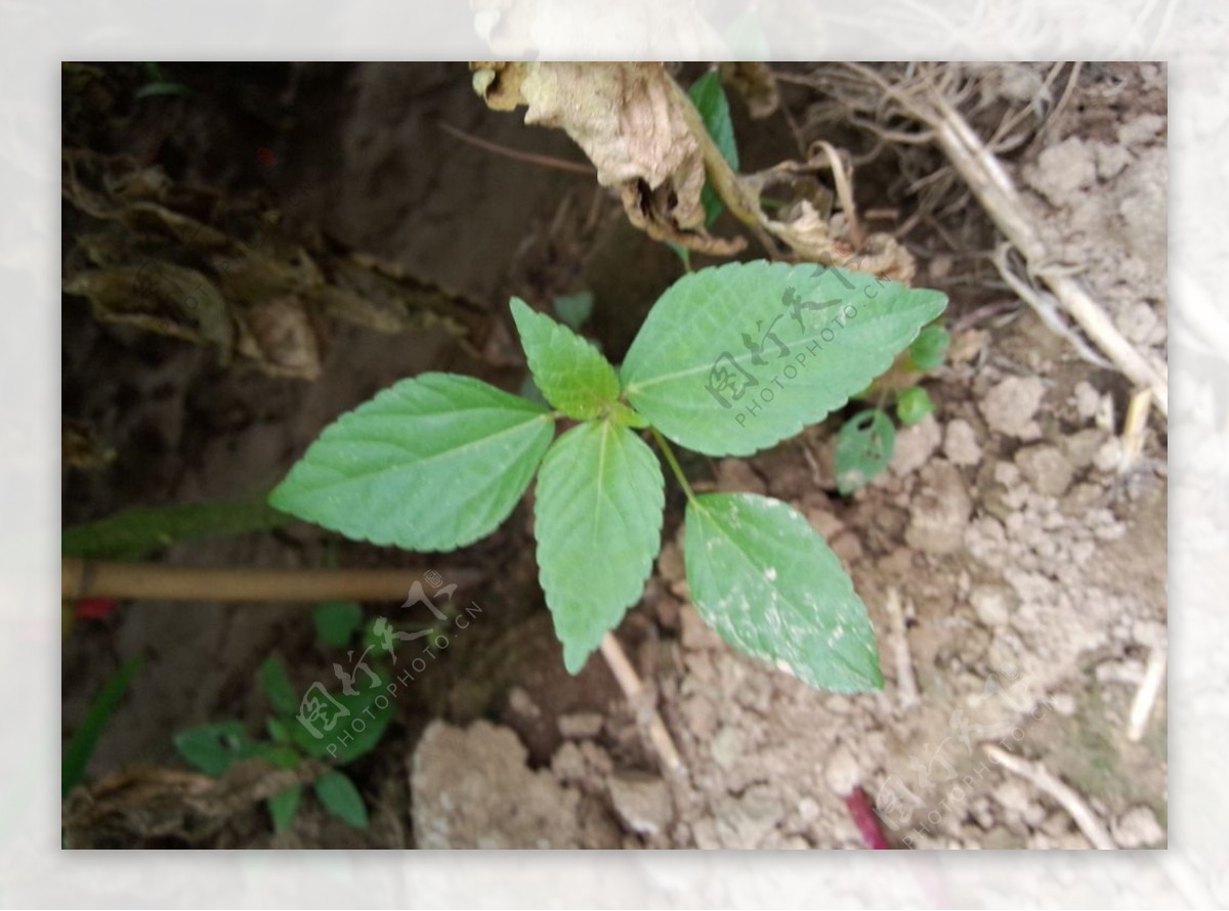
What's the overall length of the green seedling plant at (609, 468)?
Roughly 9.8 cm at its longest.
Hey, how wide's the dry brown leaf at (228, 271)?
Just about 2.7 cm.
Estimate the physical length of the green leaf at (745, 360) from the picture.
Approximately 4.6 cm.
Is the dry brown leaf at (228, 271) nearer to the camera than the green seedling plant at (609, 468), or the other way round?
It looks like the green seedling plant is nearer.
What's the green leaf at (745, 360)'s width?
About 2.5 cm.
